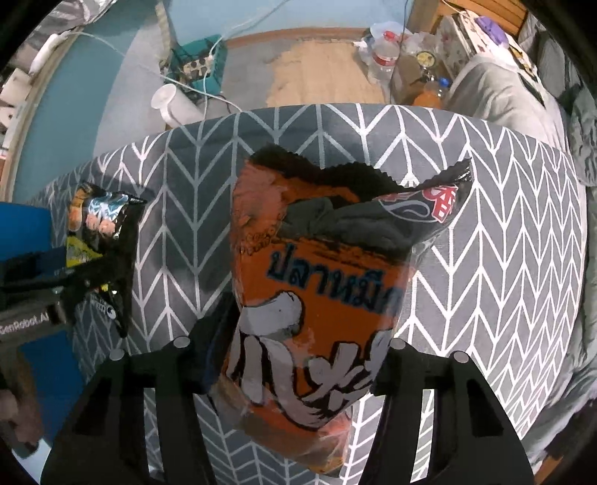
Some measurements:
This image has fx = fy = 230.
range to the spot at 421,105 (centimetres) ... 60.2
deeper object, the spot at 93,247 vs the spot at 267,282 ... spot at 93,247
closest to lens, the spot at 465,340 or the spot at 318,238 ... spot at 318,238
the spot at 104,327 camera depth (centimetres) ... 14.8
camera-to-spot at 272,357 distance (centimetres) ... 7.0
